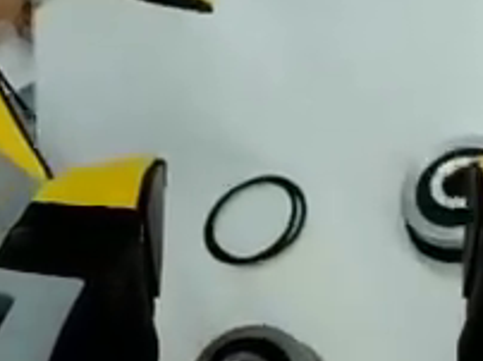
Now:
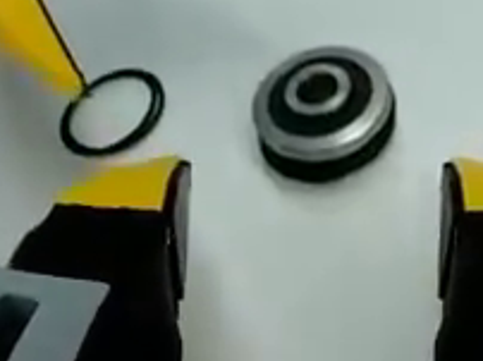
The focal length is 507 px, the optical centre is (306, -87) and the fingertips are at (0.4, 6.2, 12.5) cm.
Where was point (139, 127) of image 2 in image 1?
[284, 236]
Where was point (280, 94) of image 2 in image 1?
[426, 187]
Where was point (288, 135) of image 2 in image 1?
[432, 225]
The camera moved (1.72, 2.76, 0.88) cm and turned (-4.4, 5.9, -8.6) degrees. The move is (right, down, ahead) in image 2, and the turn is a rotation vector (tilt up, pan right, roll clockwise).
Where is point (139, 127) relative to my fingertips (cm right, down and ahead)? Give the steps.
In image 1: (284, 236)
Lens distortion: too large to triangulate
Depth ≈ 16.4 cm
Right of the camera ≈ -6.0 cm
Down from the camera ≈ 7.7 cm
From the fingertips = (right, down, depth) - fingertips = (-6.0, 7.7, 16.4) - (0.4, 6.2, 12.5) = (-6.4, 1.5, 3.9) cm
Would the fingertips close on that exact spot? no
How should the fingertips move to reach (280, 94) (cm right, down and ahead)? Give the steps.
In image 1: (426, 187)
Lens distortion: too large to triangulate
Depth ≈ 14.4 cm
Right of the camera ≈ -0.8 cm
Down from the camera ≈ 5.4 cm
From the fingertips = (right, down, depth) - fingertips = (-0.8, 5.4, 14.4) - (0.4, 6.2, 12.5) = (-1.2, -0.8, 1.9) cm
Would the fingertips close on that exact spot? no
